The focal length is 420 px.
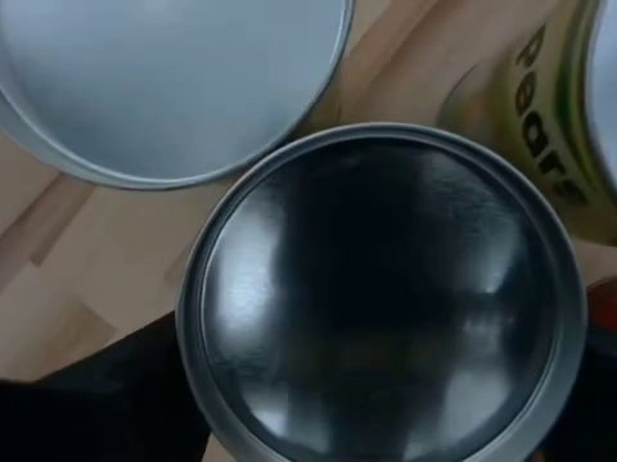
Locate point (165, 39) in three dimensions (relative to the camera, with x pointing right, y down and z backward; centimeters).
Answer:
(-2.4, -3.2, -7.0)

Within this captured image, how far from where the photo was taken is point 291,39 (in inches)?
2.80

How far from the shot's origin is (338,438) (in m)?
0.071

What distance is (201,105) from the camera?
7.1 centimetres

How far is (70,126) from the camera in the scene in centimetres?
7.1

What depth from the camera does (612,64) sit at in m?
0.067

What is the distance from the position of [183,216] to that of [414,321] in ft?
0.391

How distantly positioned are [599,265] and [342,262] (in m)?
0.150

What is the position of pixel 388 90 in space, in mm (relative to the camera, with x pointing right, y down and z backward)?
(31, -55, -161)

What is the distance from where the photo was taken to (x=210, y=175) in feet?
0.235

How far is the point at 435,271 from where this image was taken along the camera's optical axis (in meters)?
0.070

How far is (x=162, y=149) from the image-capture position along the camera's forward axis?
0.072 metres

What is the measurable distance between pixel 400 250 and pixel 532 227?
22 mm

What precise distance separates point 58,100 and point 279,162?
38 mm

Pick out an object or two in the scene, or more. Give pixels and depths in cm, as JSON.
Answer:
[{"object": "Corn can", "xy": [382, 295], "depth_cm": 7.1}]
